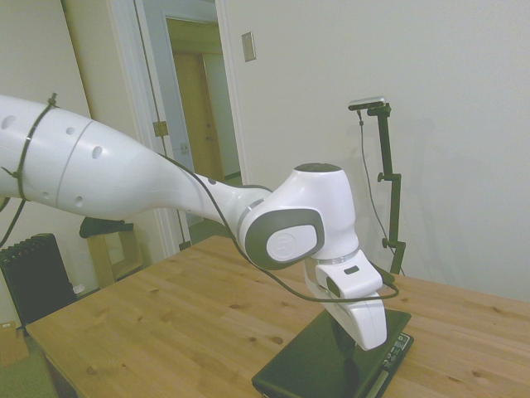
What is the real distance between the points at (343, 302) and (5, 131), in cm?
44.0
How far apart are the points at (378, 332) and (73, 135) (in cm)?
44.5
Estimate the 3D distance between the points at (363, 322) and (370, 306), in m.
0.023
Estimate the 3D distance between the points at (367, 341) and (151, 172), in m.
0.357
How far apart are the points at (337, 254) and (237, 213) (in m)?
0.160
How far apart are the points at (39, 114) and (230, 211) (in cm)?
27.9
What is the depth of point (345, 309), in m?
0.483
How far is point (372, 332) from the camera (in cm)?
44.1
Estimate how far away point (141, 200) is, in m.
0.382
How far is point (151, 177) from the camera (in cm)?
38.6
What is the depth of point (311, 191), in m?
0.439
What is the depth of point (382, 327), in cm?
44.5
